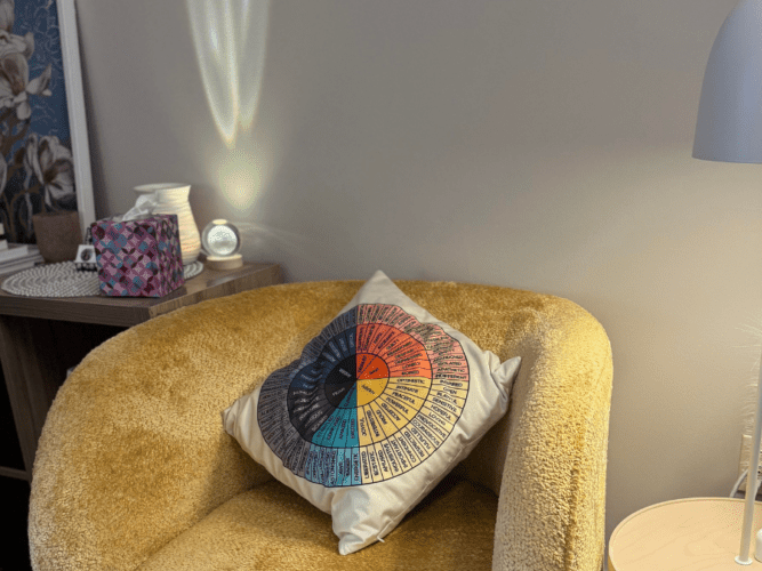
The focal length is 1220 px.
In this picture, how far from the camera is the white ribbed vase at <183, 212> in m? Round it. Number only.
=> 2.0
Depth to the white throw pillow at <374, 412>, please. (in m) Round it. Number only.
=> 1.6
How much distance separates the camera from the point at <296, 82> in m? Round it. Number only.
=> 2.0
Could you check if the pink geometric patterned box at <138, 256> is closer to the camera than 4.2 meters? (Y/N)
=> Y.
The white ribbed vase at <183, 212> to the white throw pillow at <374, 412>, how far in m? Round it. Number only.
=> 0.6
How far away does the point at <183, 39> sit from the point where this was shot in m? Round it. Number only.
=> 2.0
